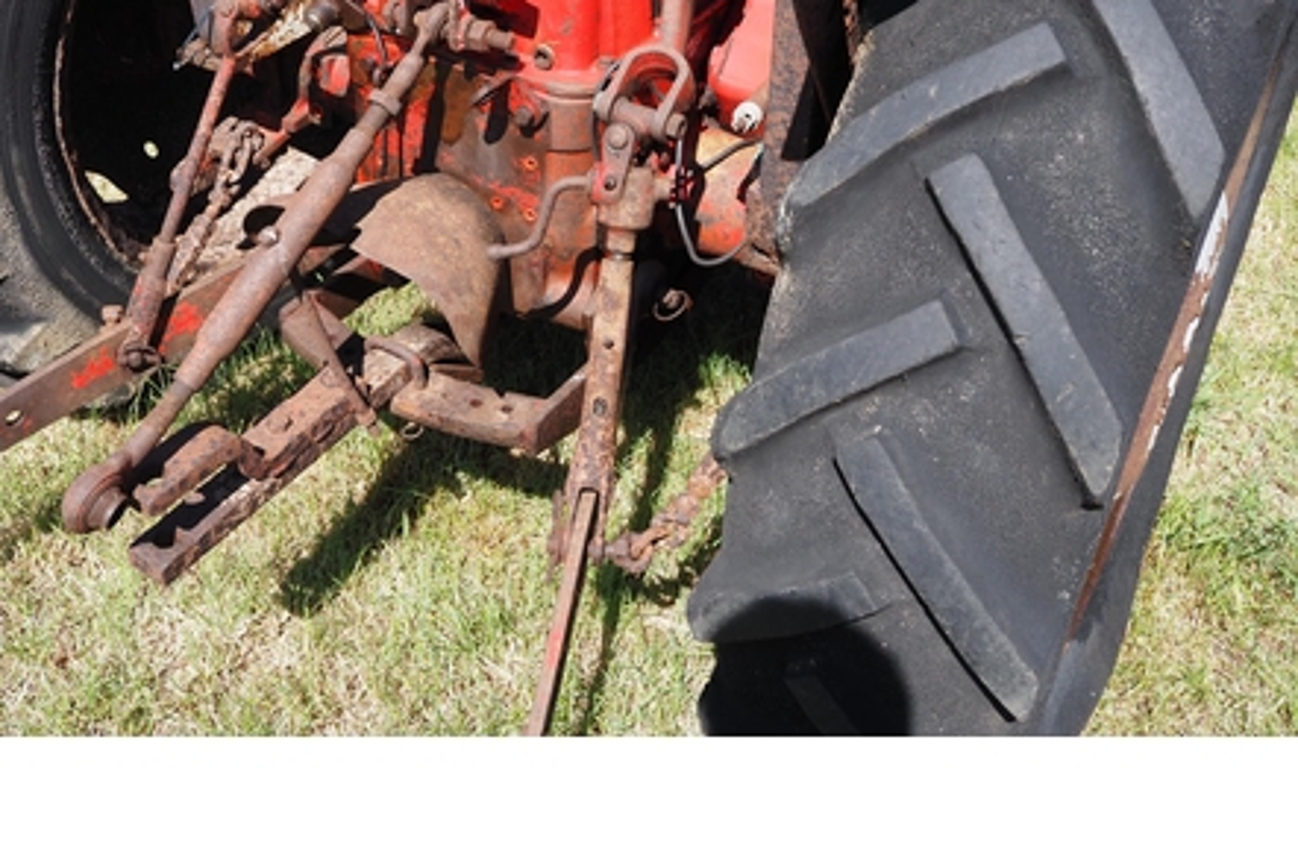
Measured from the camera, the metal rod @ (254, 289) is 2.03 metres away.
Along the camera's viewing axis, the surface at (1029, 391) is 1.67 metres out.
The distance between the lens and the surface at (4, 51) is 2.35 metres.
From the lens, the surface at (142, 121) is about 2.77 metres away.
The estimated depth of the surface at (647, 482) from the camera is 2.53 metres.
